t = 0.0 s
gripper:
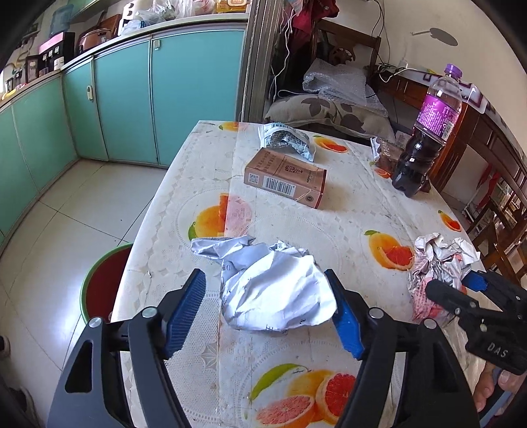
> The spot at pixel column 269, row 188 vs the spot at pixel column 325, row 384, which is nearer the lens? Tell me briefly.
Closer: the spot at pixel column 325, row 384
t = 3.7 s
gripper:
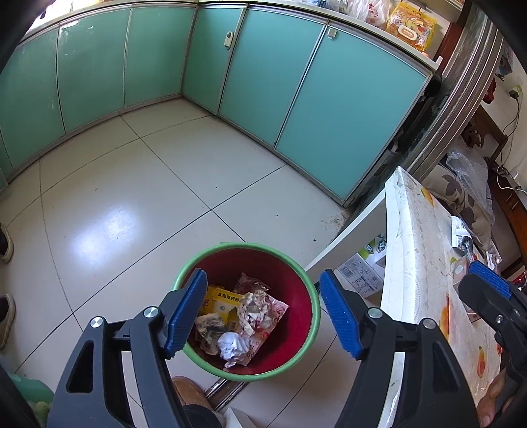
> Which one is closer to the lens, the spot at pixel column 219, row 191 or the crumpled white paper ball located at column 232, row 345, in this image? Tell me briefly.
Going with the crumpled white paper ball located at column 232, row 345.
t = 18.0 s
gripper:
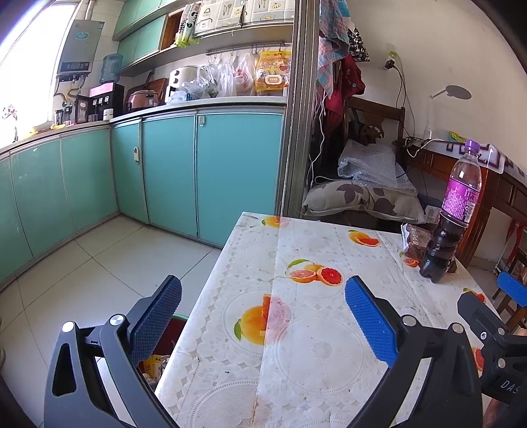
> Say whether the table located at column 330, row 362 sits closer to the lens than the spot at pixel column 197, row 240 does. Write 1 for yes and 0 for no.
1
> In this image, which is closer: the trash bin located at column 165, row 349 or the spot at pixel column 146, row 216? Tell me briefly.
the trash bin located at column 165, row 349
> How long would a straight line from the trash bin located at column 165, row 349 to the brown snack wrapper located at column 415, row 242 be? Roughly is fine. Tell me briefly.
Roughly 64 centimeters.
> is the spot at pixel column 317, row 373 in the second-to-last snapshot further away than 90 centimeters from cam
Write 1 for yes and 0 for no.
0
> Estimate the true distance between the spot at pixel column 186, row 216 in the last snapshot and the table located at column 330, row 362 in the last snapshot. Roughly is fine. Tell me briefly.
approx 103 centimeters
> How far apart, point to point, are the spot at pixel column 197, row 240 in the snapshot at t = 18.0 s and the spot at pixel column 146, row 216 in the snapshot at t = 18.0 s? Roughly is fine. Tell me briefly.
44 centimeters or so.
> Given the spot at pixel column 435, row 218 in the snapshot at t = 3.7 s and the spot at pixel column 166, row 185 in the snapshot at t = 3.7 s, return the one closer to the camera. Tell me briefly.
It's the spot at pixel column 435, row 218 in the snapshot at t = 3.7 s.
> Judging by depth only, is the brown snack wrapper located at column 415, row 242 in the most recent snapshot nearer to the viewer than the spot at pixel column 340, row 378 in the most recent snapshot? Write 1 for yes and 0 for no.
0
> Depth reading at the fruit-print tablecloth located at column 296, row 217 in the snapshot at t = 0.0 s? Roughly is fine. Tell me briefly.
20 centimeters from the camera.
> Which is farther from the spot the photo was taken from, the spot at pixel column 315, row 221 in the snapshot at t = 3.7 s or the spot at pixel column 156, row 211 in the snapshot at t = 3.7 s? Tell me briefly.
I think the spot at pixel column 315, row 221 in the snapshot at t = 3.7 s.
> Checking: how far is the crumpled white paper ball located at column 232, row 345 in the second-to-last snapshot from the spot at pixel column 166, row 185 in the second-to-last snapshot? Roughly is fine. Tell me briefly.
Straight line: 62 centimeters.
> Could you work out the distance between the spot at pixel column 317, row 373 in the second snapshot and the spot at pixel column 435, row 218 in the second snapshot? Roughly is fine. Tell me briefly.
Close to 50 centimeters.
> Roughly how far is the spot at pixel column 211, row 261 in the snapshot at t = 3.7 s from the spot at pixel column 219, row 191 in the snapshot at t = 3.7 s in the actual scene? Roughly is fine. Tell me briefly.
They're about 44 centimeters apart.
